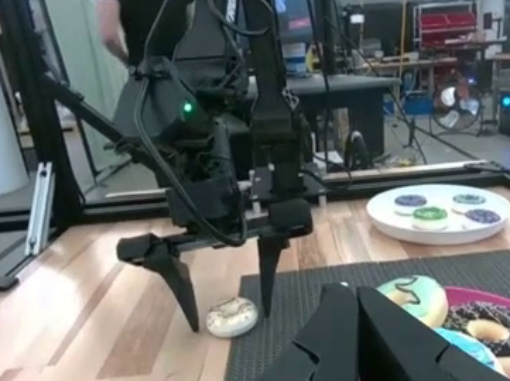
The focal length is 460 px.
the tiny cream donut seen at 232,318 width estimate: 4.9 centimetres
the tiny cream donut seen at 232,318 z distance from camera: 42.4 centimetres
